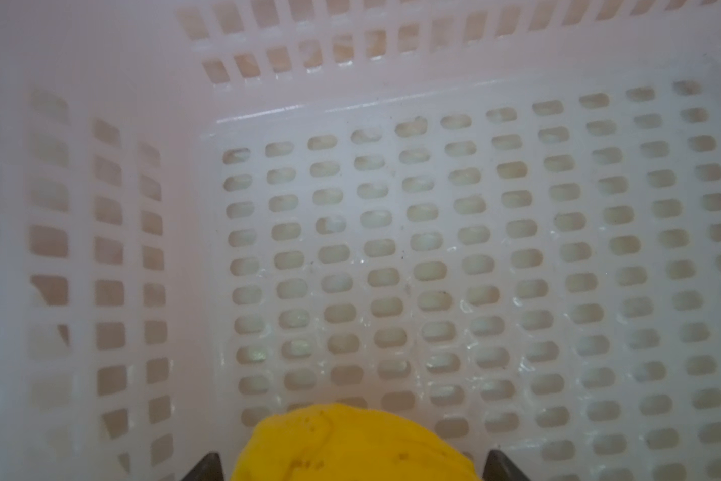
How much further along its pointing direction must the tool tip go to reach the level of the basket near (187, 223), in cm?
~5.0 cm
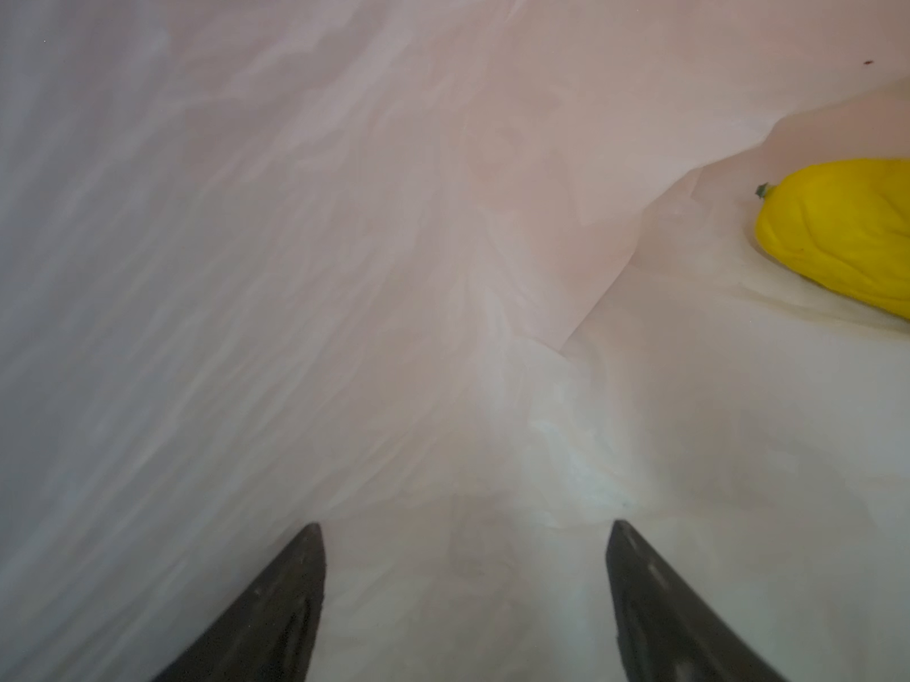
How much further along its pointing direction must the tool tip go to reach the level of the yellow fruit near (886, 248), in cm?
~10.2 cm
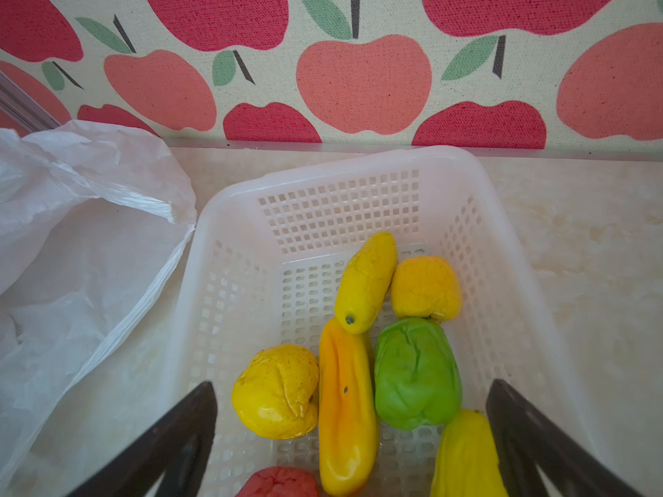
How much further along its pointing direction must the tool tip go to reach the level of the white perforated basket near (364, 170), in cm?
~20.3 cm
